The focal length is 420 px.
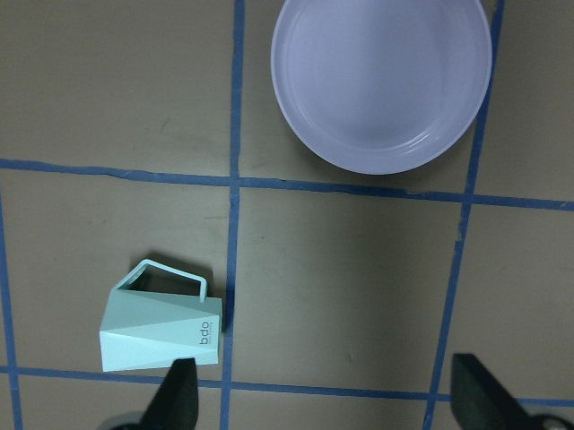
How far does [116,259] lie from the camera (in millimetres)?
442

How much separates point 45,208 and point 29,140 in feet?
0.227

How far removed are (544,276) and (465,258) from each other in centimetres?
9.4

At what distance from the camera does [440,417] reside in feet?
1.634

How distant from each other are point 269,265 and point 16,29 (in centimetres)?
33.0

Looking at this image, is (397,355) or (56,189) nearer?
(56,189)

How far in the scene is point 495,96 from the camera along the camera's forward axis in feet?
1.339

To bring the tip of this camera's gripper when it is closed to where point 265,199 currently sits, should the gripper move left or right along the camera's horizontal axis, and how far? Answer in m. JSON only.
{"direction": "left", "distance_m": 0.038}

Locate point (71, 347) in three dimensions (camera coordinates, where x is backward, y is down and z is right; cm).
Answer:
(-46.5, 14.6, -24.4)

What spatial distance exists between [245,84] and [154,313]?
23.6cm

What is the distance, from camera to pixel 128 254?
0.440 metres

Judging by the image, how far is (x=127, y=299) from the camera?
400 millimetres

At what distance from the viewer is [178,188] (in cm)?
42.4

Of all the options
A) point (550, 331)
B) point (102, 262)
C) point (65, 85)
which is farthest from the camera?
point (550, 331)

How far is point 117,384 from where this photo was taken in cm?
47.8

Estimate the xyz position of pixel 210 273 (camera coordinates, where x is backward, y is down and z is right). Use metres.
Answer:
(-0.448, 0.061, -0.085)

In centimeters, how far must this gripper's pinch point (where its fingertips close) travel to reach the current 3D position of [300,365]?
33.7

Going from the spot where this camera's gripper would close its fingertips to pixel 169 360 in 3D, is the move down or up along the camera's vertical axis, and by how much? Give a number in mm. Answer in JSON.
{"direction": "down", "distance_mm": 80}

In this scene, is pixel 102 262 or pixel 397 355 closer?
pixel 102 262

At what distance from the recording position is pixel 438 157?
0.422m

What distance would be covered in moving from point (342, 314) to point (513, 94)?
0.286m

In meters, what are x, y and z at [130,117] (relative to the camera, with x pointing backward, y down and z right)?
(-0.406, -0.097, -0.155)

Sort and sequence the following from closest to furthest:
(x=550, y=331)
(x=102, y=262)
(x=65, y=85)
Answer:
(x=65, y=85) → (x=102, y=262) → (x=550, y=331)

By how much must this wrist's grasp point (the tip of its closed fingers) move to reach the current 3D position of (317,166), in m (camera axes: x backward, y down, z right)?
(-0.261, -0.109, 0.016)

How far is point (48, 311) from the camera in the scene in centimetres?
45.4

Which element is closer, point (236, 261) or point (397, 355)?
point (236, 261)

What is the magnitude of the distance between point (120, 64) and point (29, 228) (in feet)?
0.642
